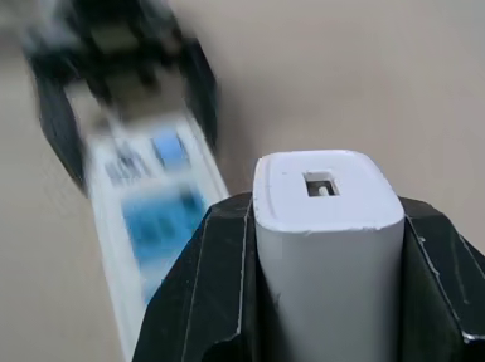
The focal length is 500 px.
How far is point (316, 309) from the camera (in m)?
0.07
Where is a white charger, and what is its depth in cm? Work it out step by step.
Pixel: (328, 211)
Edge pixels: (271, 297), (398, 297)
Apparent size = 398 - 271 = 127 px
Real size: about 1.9 cm
Distance = focal length * real size / apparent size = 500 * 1.9 / 127 = 7.5 cm
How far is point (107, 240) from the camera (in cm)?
20.5
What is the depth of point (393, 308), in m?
0.07
